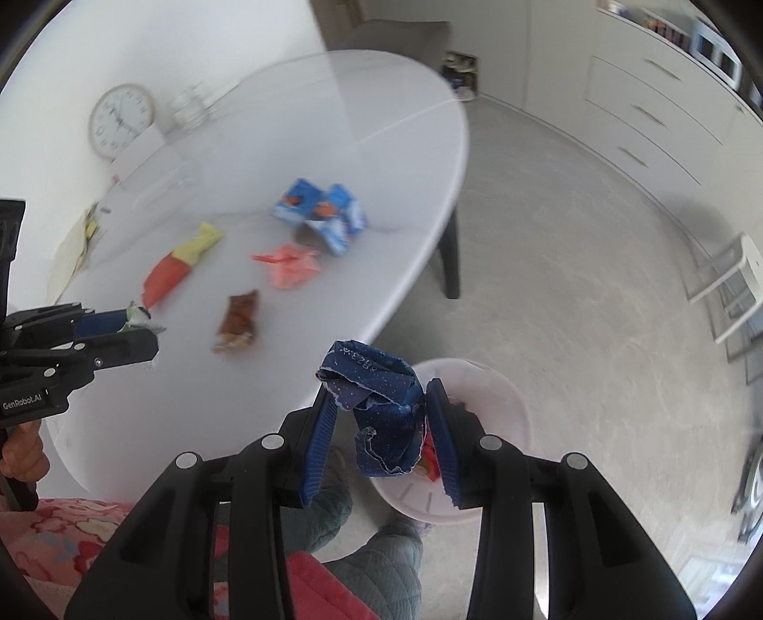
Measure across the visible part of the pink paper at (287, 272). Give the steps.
Actual size ≈ 3.7 cm
Opposite edges: (280, 247), (293, 288)
Size in pixels = √((293 − 280)² + (288 − 247)²) = 43 px
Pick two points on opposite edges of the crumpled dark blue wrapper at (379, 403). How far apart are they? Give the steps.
Actual size ≈ 2.8 cm
Opposite edges: (353, 416), (420, 384)
Size in pixels = √((420 − 353)² + (416 − 384)²) = 74 px
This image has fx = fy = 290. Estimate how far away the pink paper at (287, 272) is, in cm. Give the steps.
Depth = focal length × actual size / size in pixels = 290 × 3.7 / 43 = 25.0 cm
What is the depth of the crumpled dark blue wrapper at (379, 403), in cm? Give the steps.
Depth = focal length × actual size / size in pixels = 290 × 2.8 / 74 = 11.0 cm
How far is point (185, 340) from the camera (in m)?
0.251
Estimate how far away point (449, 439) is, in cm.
8.1
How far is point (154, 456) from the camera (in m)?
0.207
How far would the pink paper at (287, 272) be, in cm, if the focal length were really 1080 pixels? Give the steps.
Depth = focal length × actual size / size in pixels = 1080 × 3.7 / 43 = 92.9 cm
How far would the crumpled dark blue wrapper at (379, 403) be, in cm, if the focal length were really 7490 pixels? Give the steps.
Depth = focal length × actual size / size in pixels = 7490 × 2.8 / 74 = 283.4 cm
